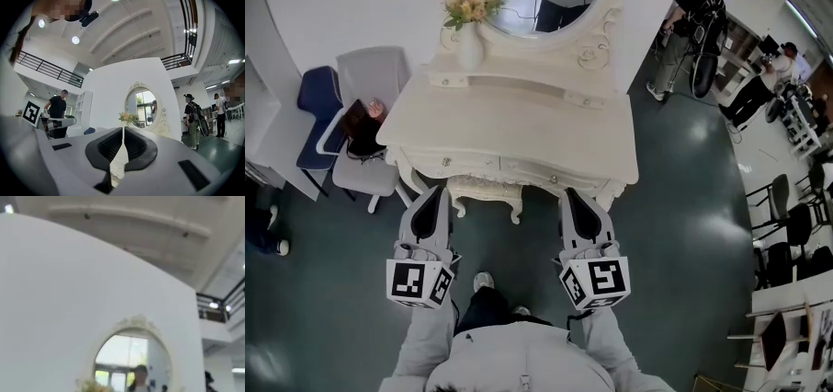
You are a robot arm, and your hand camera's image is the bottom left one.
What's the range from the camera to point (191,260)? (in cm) 499.9 centimeters
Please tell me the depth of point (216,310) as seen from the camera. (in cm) 318.0 centimeters
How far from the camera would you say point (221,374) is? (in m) 3.476 meters
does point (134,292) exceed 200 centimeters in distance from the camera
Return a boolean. false
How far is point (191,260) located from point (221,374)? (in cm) 427.0 centimeters
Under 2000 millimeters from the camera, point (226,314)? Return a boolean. false
